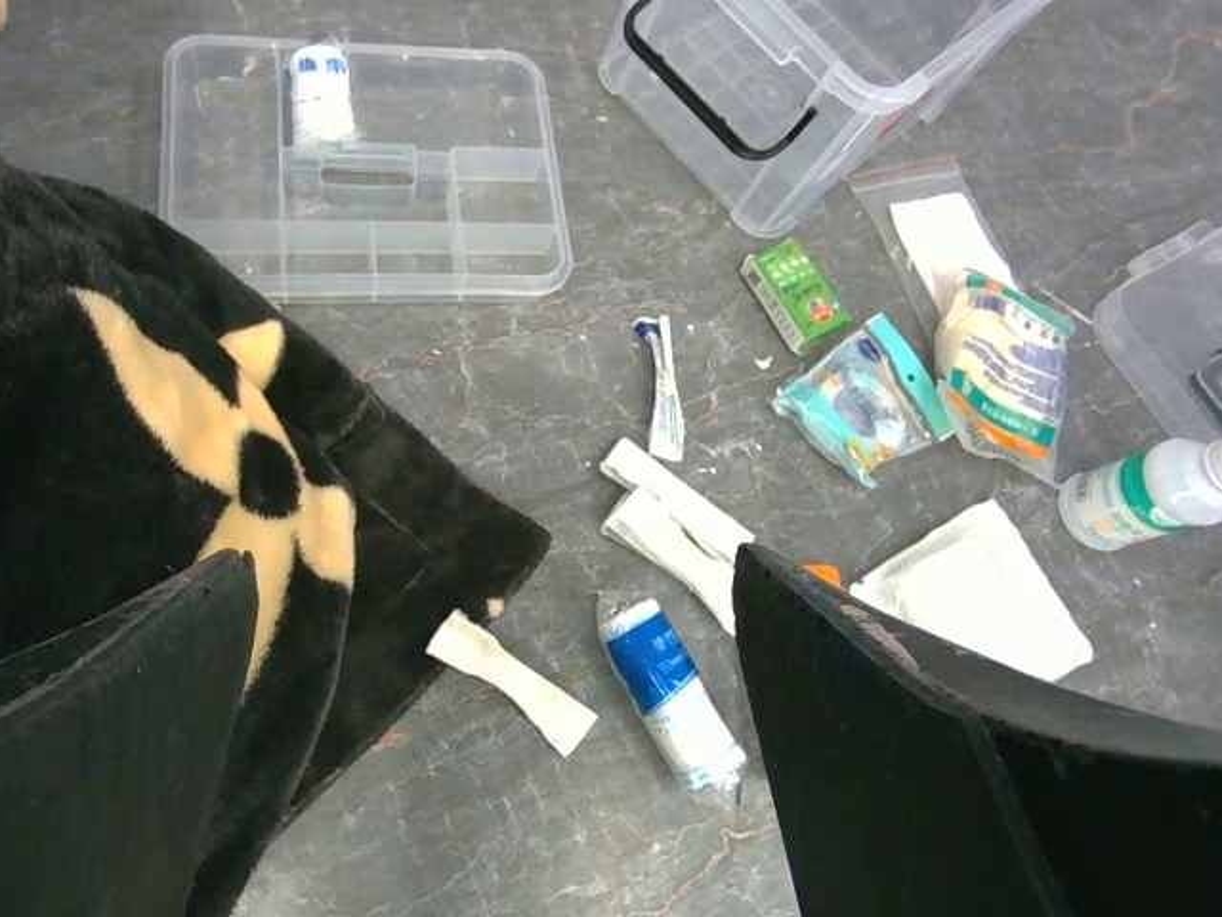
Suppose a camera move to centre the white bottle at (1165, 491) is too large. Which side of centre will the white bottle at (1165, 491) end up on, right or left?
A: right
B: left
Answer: B: left
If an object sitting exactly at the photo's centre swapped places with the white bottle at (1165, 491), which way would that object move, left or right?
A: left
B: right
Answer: B: right
